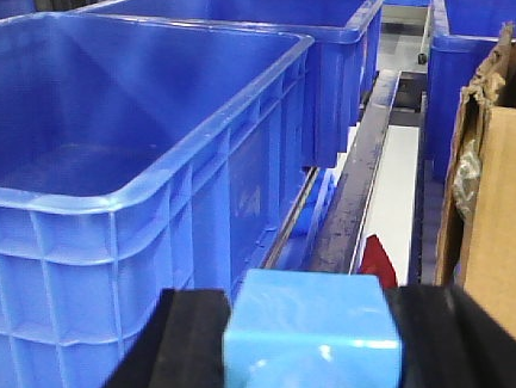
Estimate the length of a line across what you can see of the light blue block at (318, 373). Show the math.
True span ≈ 2.8 cm
Endpoints: (224, 373), (401, 373)
Span in pixels = 401 - 224 = 177 px
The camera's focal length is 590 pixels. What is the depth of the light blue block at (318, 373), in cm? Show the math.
Depth = focal length * true span / span in pixels = 590 * 2.8 / 177 = 9.3 cm
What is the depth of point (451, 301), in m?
0.10
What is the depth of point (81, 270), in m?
0.26
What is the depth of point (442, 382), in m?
0.09
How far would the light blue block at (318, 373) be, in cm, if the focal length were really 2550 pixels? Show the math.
Depth = focal length * true span / span in pixels = 2550 * 2.8 / 177 = 40.3 cm
